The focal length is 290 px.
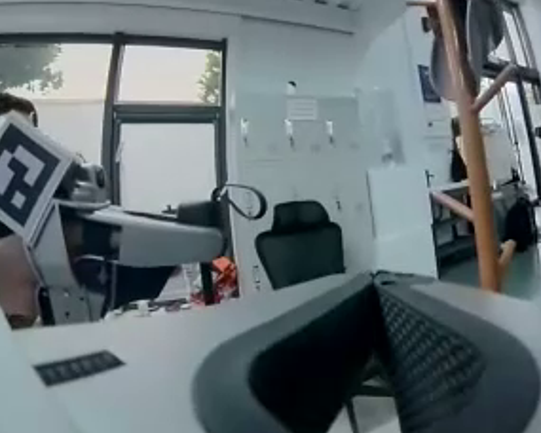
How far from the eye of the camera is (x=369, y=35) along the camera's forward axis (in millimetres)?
2211

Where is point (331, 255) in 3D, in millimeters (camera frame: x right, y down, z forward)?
(344, 235, 1709)

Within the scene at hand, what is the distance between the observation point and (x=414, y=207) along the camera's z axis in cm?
198.7

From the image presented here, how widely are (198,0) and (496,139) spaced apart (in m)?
3.562

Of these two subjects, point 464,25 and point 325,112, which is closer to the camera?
point 464,25

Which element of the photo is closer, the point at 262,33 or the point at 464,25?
the point at 464,25

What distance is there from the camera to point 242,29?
2.227 meters

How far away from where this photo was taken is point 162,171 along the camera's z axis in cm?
254.1

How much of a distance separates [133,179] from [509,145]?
4.116 metres

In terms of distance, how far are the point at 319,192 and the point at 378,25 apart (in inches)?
65.16

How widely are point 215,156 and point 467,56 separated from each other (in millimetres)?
2406

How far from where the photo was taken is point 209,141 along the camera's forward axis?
257.2 cm

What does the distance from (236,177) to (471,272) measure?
81.65 inches

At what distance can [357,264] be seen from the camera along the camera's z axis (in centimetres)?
198.3

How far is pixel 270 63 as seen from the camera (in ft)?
7.497

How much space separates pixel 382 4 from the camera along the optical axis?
191.1 centimetres

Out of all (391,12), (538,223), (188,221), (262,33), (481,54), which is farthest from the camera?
(538,223)

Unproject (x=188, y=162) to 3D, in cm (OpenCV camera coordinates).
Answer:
(-71.6, -44.1, 256.5)

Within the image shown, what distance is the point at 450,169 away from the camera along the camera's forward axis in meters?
2.629

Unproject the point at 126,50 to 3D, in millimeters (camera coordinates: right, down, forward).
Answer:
(-1414, -1377, 2376)

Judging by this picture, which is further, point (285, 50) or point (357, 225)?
point (285, 50)

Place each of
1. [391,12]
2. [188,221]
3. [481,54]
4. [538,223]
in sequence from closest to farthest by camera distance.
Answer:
1. [188,221]
2. [481,54]
3. [391,12]
4. [538,223]

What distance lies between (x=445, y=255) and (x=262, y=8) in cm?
284.6
